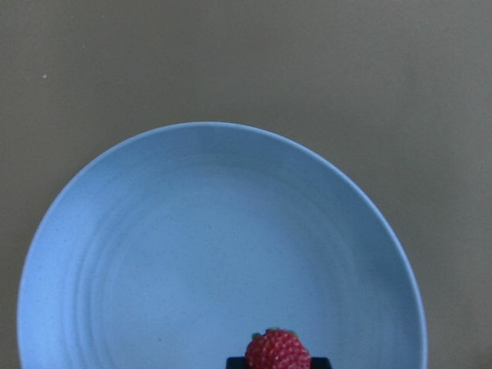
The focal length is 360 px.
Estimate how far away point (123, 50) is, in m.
0.236
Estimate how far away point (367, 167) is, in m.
0.206
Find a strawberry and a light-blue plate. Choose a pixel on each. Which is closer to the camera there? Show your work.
Strawberry: at (277, 349), depth ≈ 13.0 cm
Light-blue plate: at (204, 234), depth ≈ 21.7 cm
Comparison: 13.0 < 21.7
Answer: strawberry
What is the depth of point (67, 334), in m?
0.218
